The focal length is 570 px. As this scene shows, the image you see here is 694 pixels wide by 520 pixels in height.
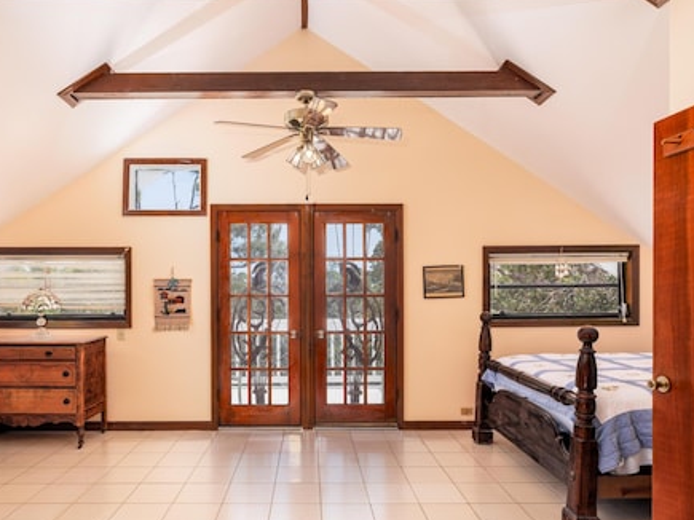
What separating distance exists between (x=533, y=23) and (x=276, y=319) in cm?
329

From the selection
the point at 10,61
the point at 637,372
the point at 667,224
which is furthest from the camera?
the point at 637,372

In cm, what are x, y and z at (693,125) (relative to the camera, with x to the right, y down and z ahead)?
(137, -53, 238)

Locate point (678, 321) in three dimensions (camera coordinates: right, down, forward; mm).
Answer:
(1368, 259, 2406)

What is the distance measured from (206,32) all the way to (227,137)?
3.93 feet

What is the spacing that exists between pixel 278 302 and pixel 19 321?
2.47 metres

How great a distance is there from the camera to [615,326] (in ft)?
18.5

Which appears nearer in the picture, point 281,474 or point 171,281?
point 281,474

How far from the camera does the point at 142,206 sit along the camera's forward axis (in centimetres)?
544

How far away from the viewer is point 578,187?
17.5ft

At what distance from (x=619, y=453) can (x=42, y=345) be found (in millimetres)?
4357

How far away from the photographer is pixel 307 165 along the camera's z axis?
3734 millimetres

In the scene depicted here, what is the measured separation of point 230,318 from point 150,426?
1298mm

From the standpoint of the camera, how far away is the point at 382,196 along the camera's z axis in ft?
18.3

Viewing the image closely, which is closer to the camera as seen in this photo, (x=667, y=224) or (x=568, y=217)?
(x=667, y=224)

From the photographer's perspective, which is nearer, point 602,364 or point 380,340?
point 602,364

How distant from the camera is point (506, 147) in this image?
5.49m

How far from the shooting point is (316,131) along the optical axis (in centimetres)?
346

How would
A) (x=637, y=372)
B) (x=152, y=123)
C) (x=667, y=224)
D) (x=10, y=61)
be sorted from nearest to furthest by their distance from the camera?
(x=667, y=224) → (x=10, y=61) → (x=637, y=372) → (x=152, y=123)

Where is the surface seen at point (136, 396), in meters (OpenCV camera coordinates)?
(-2.04, 1.32, 5.33)

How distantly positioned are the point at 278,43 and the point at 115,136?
179 cm

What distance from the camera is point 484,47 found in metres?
4.17

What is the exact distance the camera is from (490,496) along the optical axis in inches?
145
